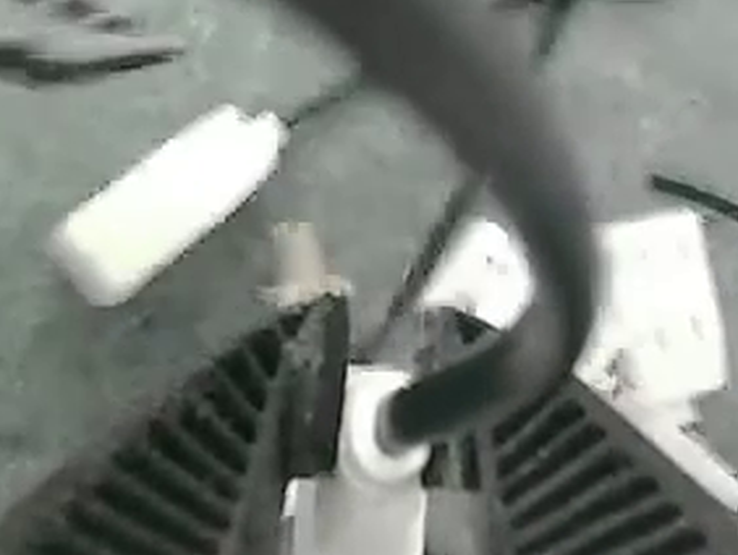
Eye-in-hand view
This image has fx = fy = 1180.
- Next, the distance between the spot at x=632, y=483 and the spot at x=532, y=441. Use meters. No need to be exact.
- 0.01 m
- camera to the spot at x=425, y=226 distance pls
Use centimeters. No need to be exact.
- 31 cm
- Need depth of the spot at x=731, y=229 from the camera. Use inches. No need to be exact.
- 13 in
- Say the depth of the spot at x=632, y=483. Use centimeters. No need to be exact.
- 10 cm
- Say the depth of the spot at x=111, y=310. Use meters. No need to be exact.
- 0.29 m
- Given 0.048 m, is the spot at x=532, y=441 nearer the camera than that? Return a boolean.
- False
